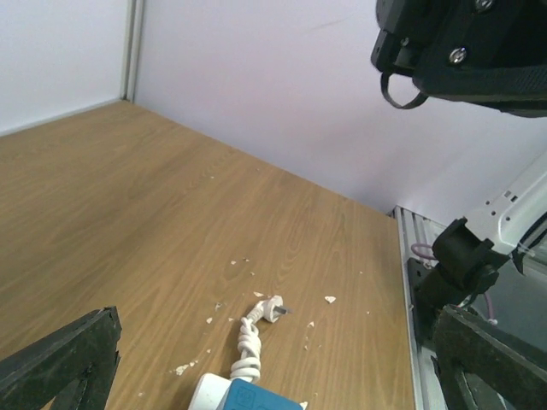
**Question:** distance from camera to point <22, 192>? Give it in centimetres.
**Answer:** roughly 45.5 centimeters

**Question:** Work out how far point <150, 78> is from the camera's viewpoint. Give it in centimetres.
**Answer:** roughly 82.1 centimeters

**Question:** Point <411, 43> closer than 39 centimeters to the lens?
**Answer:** yes

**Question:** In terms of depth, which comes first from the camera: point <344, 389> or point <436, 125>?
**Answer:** point <344, 389>

